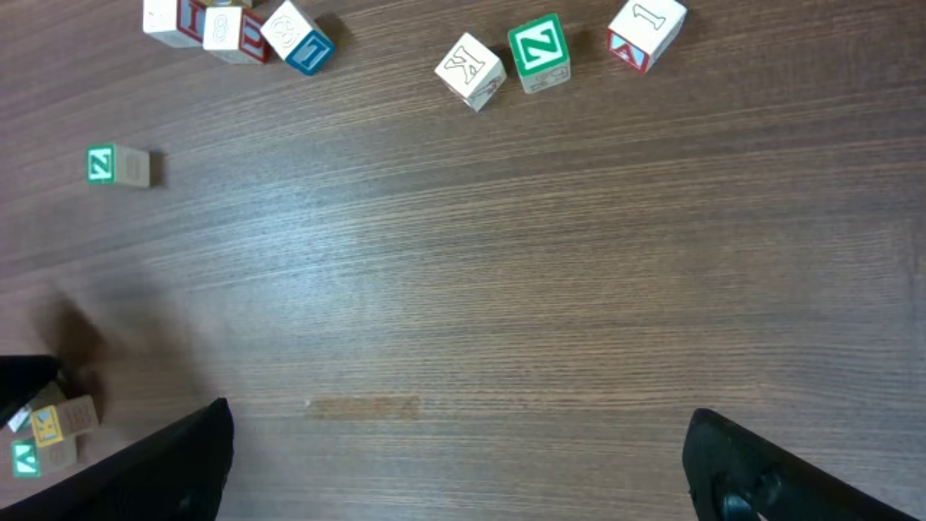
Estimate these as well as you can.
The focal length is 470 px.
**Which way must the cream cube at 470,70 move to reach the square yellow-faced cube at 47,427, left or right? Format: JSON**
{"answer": "left"}

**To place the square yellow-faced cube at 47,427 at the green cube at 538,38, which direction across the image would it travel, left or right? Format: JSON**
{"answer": "right"}

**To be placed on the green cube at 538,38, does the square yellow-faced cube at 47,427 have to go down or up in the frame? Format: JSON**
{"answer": "up"}

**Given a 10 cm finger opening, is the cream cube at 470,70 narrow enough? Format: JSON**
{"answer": true}

